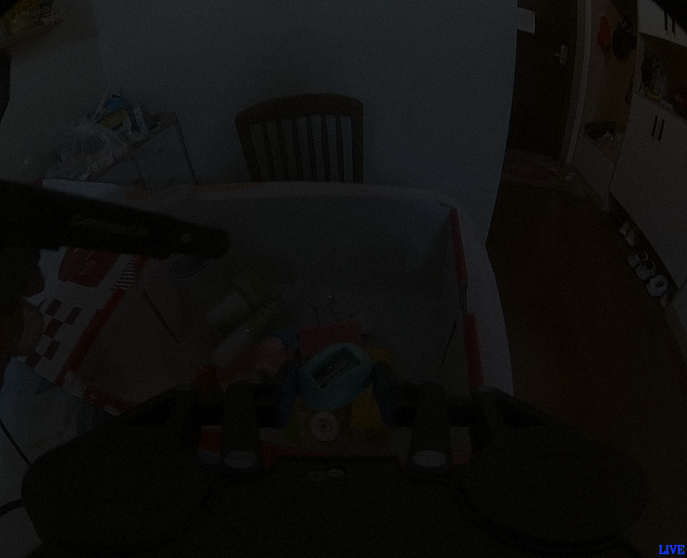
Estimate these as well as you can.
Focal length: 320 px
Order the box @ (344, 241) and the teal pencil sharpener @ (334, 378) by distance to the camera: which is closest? In this photo, of the box @ (344, 241) and the teal pencil sharpener @ (334, 378), the one closer to the camera is the teal pencil sharpener.
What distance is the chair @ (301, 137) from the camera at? From the viewpoint of this photo, the chair @ (301, 137) is 106.4 centimetres away.
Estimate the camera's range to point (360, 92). The distance from the camera to point (360, 92) is 91.7 centimetres.
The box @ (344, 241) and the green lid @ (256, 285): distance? The Euclidean distance from the box @ (344, 241) to the green lid @ (256, 285) measures 9.4 centimetres.
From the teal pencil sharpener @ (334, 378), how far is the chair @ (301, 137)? As the crow flies, the teal pencil sharpener @ (334, 378) to the chair @ (301, 137) is 111.7 centimetres.
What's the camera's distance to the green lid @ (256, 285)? The camera sees the green lid @ (256, 285) at a depth of 30.0 centimetres.
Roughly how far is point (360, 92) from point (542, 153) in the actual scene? The Euclidean distance from point (360, 92) to point (542, 153) measures 218.1 centimetres.
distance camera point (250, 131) In this image, the depth of point (250, 131) is roughly 100.9 centimetres.
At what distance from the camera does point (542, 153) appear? Along the camera's viewing axis, point (542, 153) is 216.2 centimetres out.
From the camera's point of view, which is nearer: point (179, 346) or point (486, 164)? Between point (486, 164) and point (179, 346), the nearer to the camera turns out to be point (179, 346).
